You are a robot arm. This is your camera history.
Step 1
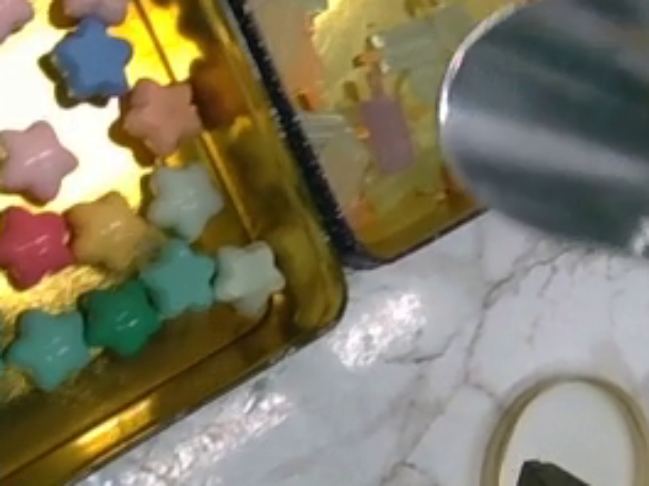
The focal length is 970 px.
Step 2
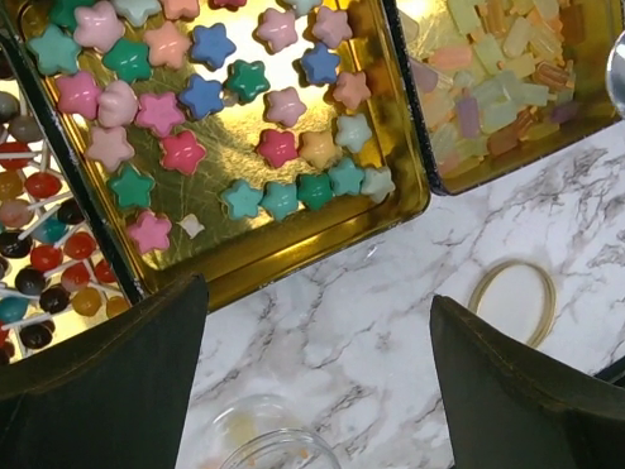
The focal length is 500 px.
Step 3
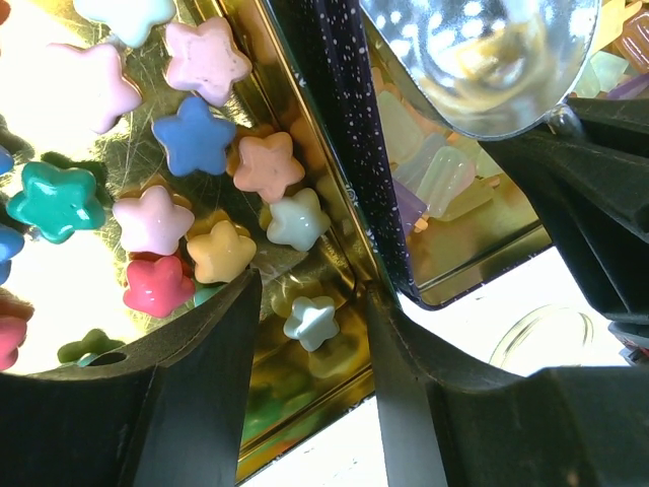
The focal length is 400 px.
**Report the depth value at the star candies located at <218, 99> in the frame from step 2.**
About 27.3 cm from the camera.

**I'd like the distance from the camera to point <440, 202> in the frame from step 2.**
Its depth is about 35.9 cm.

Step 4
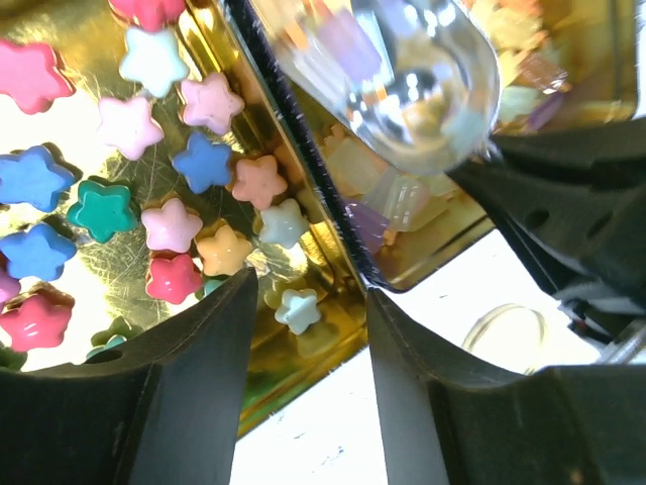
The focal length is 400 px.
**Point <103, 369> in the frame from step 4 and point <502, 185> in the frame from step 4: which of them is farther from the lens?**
Farther: point <502, 185> in the frame from step 4

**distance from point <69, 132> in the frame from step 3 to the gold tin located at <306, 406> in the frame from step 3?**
roughly 11.8 cm

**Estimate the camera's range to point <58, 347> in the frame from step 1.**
27.4 cm, roughly.

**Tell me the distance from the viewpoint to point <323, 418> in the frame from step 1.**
Maybe 33.3 cm.

